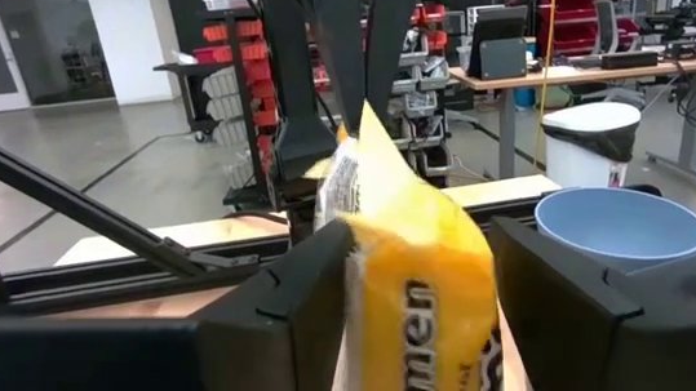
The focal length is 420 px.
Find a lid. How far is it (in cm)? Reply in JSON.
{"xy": [593, 118], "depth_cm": 190.8}
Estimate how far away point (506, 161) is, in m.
2.546
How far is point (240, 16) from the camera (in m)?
2.230
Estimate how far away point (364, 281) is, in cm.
8.5
